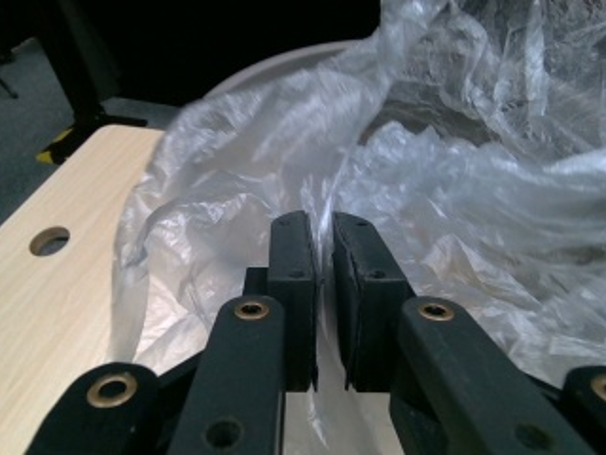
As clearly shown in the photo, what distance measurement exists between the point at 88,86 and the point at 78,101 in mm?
72

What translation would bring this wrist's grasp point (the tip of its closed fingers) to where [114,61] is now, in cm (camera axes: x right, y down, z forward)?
(-75.0, -66.2, 146.9)

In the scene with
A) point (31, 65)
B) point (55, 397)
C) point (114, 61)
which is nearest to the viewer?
point (55, 397)

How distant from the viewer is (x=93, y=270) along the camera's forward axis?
47.4cm

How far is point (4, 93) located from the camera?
6.832ft

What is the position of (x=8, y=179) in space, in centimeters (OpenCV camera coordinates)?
(-120.7, -19.8, 161.7)

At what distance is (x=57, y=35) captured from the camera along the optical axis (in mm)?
1407

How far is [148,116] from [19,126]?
2.472ft

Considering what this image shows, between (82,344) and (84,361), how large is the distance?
0.064 feet

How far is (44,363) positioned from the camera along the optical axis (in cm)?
39.7

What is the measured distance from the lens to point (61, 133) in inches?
69.58

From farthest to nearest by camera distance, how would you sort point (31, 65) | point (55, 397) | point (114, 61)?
point (31, 65) > point (114, 61) > point (55, 397)

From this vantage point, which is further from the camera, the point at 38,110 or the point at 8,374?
the point at 38,110

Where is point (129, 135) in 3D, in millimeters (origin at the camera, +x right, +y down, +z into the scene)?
(-285, -151, 661)

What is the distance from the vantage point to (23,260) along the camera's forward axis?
488mm

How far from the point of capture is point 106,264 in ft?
1.57

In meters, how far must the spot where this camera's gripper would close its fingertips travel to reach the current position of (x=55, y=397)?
0.38

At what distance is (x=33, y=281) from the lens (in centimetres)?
46.6

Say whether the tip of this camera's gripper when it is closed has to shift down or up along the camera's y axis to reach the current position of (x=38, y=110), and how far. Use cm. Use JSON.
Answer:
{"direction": "up", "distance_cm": 58.2}

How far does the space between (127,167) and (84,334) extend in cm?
27.6

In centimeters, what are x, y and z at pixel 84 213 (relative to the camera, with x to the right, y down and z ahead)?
(-29.6, -1.9, 54.1)

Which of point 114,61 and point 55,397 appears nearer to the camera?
point 55,397

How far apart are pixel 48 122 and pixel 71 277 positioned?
5.863ft

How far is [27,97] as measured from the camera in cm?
205.4

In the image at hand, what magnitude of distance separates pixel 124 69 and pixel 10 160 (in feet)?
2.15
